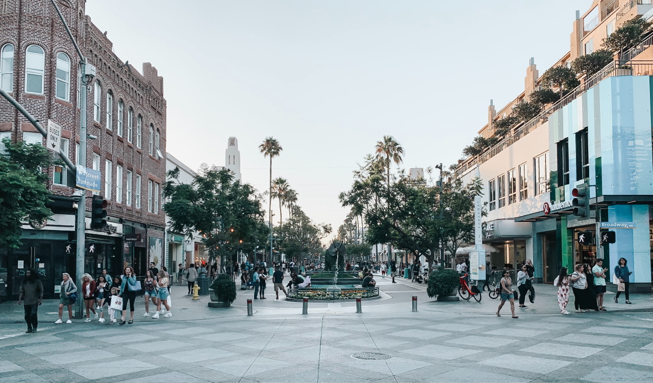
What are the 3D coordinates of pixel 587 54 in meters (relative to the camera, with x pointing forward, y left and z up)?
(35.53, -16.61, 8.70)

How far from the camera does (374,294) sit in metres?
26.5

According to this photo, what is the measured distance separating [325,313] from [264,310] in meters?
2.90

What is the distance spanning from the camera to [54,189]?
24750 millimetres

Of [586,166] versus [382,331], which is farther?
[586,166]

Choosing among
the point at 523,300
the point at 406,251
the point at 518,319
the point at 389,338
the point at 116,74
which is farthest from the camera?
the point at 406,251

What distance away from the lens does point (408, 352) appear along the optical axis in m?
10.9

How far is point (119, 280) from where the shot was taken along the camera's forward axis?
61.1ft

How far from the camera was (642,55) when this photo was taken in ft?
96.6

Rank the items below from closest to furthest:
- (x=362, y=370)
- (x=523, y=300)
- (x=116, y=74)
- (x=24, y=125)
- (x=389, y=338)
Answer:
(x=362, y=370) < (x=389, y=338) < (x=523, y=300) < (x=24, y=125) < (x=116, y=74)

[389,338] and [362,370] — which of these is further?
[389,338]

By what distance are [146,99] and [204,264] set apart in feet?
47.4

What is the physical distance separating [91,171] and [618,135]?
2139 cm

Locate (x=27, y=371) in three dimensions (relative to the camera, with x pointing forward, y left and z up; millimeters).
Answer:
(9469, 5076, -3055)

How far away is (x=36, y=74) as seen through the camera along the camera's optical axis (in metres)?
24.7

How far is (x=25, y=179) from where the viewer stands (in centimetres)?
1827

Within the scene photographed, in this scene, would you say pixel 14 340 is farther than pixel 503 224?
No

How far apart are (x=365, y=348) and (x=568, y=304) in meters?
11.9

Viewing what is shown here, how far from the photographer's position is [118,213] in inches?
1208

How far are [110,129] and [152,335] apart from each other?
19299 mm

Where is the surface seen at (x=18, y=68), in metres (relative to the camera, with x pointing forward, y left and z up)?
(24.34, 13.43, 5.38)

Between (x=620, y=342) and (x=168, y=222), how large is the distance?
3303cm

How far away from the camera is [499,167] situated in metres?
40.9
